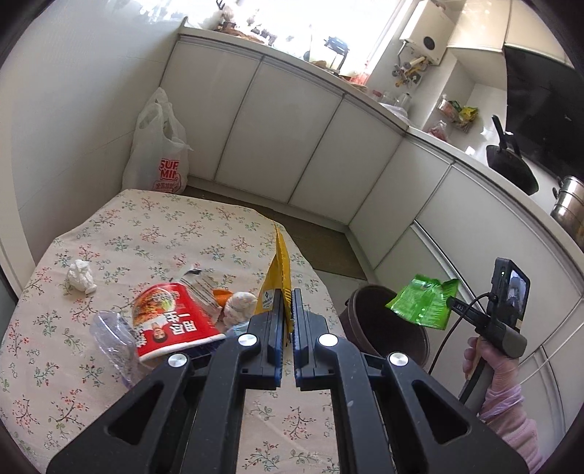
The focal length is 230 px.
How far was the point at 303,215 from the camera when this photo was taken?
125.6 centimetres

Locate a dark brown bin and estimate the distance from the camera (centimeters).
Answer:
[387,328], 58.5 centimeters

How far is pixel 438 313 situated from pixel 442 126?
4.528ft

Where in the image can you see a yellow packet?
[279,270]

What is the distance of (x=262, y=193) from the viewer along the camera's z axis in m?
1.128

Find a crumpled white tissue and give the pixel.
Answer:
[81,276]

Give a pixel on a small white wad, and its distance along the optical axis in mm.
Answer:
(239,306), 326 mm

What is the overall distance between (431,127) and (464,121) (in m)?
0.270

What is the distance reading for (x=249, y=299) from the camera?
33.3 cm

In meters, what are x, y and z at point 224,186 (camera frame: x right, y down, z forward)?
(-0.314, -0.275, 1.073)

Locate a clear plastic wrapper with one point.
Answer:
(110, 339)

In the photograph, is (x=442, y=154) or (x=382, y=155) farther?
(x=382, y=155)

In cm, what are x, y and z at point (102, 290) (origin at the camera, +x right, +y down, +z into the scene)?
(-29.4, 7.8, 26.1)

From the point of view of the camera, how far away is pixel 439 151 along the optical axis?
2.507 ft

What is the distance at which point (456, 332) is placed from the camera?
21.38 inches

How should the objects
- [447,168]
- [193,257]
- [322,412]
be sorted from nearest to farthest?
[322,412]
[193,257]
[447,168]

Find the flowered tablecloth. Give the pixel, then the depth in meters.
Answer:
[164,233], 0.420 meters

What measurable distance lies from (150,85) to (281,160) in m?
0.705

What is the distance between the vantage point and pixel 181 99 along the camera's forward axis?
2.474 ft

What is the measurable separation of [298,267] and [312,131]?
0.712 meters

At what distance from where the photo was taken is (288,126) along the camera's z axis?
923 millimetres

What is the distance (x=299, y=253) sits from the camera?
22.63 inches

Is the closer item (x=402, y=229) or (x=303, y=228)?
(x=402, y=229)
